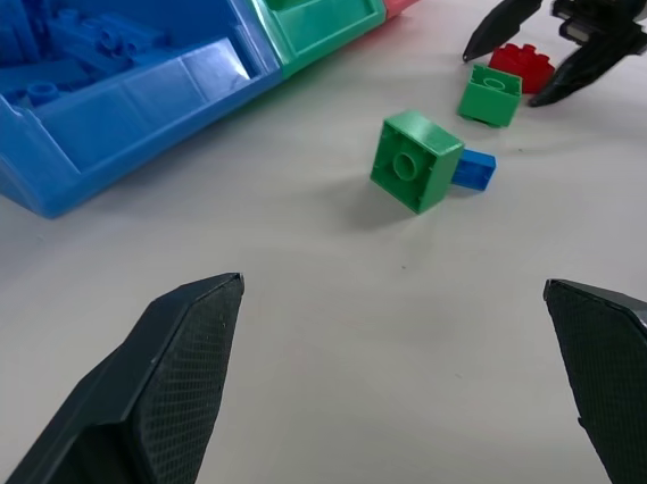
Operator: I need the width of the green block near (417,153). Report lengths in centimetres. A rough figure will do.
Robot: 4 centimetres
Operator: which is deeper the green block near (417,153) or the red block near (524,63)
[a] the red block
[b] the green block
Robot: a
